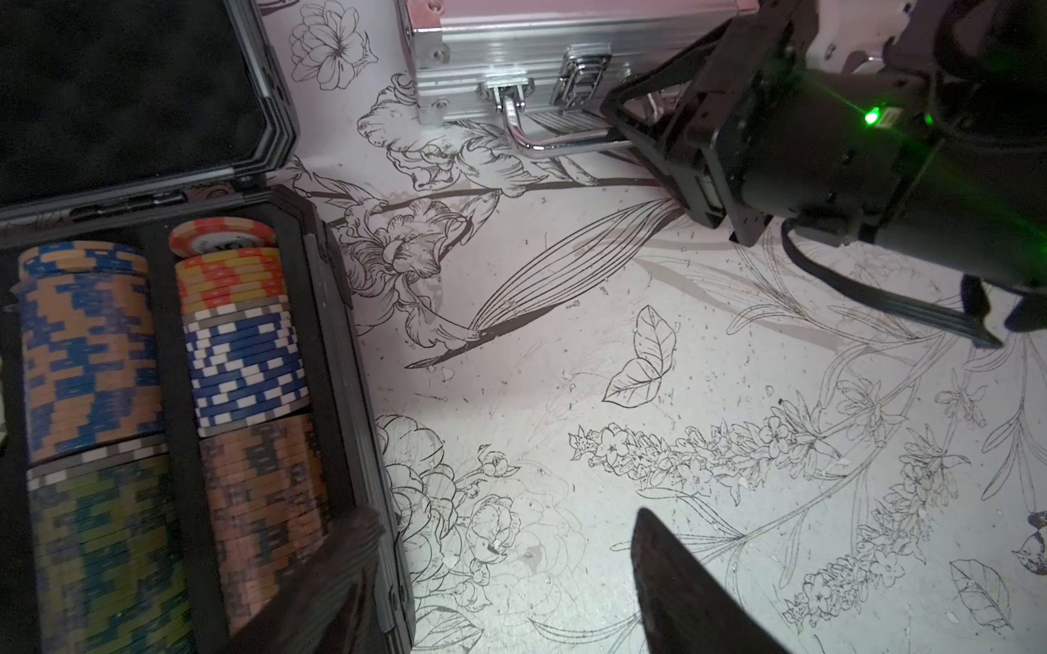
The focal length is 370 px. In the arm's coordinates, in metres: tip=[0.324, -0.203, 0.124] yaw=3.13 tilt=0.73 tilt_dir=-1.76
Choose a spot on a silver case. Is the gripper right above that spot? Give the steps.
Silver case: pixel (474, 44)
Going straight down, the gripper lands at: (475, 470)
Error right in the picture ≈ -0.008 m
Error up in the picture ≈ 0.199 m
Picture right, in the arm's axes = (cos(yaw), sin(yaw)) = (cos(3.13), sin(3.13)) = (-1.000, 0.012)
Picture up, in the arm's axes = (-sin(yaw), cos(yaw)) = (-0.012, -1.000)
Move = error right × picture right + error up × picture up = -0.008 × (-1.000, 0.012) + 0.199 × (-0.012, -1.000) = (0.006, -0.199) m
New position = tip + move = (0.324, -0.203) + (0.006, -0.199) = (0.330, -0.402) m
Length of the move = √(0.006² + (-0.199)²) = 0.199 m
Lined up (within 0.02 m)? 0.199 ≥ 0.02, so no
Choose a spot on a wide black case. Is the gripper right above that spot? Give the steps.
Wide black case: pixel (147, 110)
Going straight down, the gripper lands at: (475, 470)
Error right in the picture ≈ -0.152 m
Error up in the picture ≈ 0.151 m
Picture right, in the arm's axes = (cos(yaw), sin(yaw)) = (cos(3.13), sin(3.13)) = (-1.000, 0.012)
Picture up, in the arm's axes = (-sin(yaw), cos(yaw)) = (-0.012, -1.000)
Move = error right × picture right + error up × picture up = -0.152 × (-1.000, 0.012) + 0.151 × (-0.012, -1.000) = (0.150, -0.153) m
New position = tip + move = (0.324, -0.203) + (0.150, -0.153) = (0.474, -0.356) m
Length of the move = √(0.150² + (-0.153)²) = 0.214 m
Lined up (within 0.02 m)? 0.214 ≥ 0.02, so no
